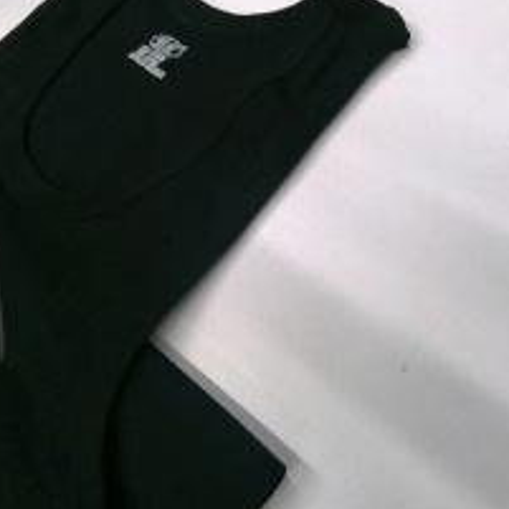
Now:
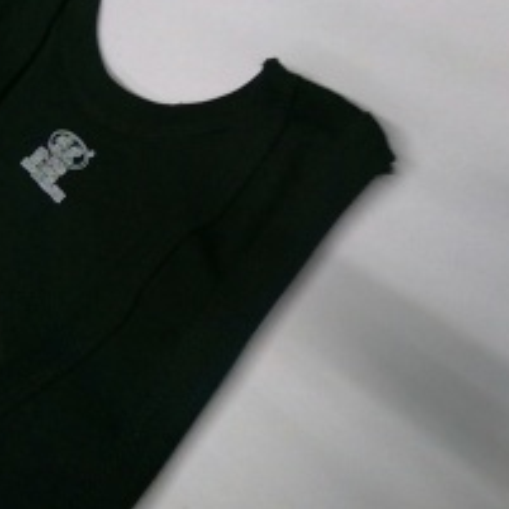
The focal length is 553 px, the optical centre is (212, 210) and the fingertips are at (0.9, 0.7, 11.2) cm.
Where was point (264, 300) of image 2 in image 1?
[316, 125]
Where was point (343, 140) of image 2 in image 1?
[373, 28]
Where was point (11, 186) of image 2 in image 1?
[120, 71]
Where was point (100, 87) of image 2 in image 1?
[190, 5]
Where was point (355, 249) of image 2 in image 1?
[380, 94]
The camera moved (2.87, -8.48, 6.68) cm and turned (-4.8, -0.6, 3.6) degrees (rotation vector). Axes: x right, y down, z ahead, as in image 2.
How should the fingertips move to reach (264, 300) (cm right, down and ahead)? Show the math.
Same point in image 1: (316, 125)
Lens distortion: small
Corrected for the turn = (316, 125) rotated by (4.8, 0.6, -3.6) degrees = (317, 70)
Parallax in y = 70 - 300 = -230 px
Pixels from centre = 70 - 210 = -140 px
Depth = (focal length × move down - pixels from centre × move ahead) / parallax = (553 × (-8.48) - (-140) × 6.68) / (-230) = (-4689.44 - (-935.2)) / (-230) = -3754.24 / (-230) = 16.3 cm
Right of the camera = (x - centre x) × depth / focal length = (264 - 212) × 16.3 / 553 = 1.5 cm
Down from the camera = (y - centre y) × depth / focal length = (300 - 210) × 16.3 / 553 = 2.7 cm
Offset = (right, down, depth) - fingertips = (1.5, 2.7, 16.3) - (0.9, 0.7, 11.2) = (0.6, 2.0, 5.1) cm
Is that point where the fingertips would close? no
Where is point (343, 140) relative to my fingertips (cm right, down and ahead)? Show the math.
Same point in image 1: (373, 28)
Lens distortion: small
Corrected for the turn = (373, 28) rotated by (4.8, 0.6, -3.6) degrees = (371, -36)
Parallax in y = -36 - 140 = -176 px
Pixels from centre = -36 - 210 = -246 px
Depth = (focal length × move down - pixels from centre × move ahead) / parallax = (553 × (-8.48) - (-246) × 6.68) / (-176) = (-4689.44 - (-1643.28)) / (-176) = -3046.16 / (-176) = 17.3 cm
Right of the camera = (x - centre x) × depth / focal length = (343 - 212) × 17.3 / 553 = 4.1 cm
Down from the camera = (y - centre y) × depth / focal length = (140 - 210) × 17.3 / 553 = -2.2 cm
Offset = (right, down, depth) - fingertips = (4.1, -2.2, 17.3) - (0.9, 0.7, 11.2) = (3.2, -2.9, 6.1) cm
Is that point where the fingertips would close? no
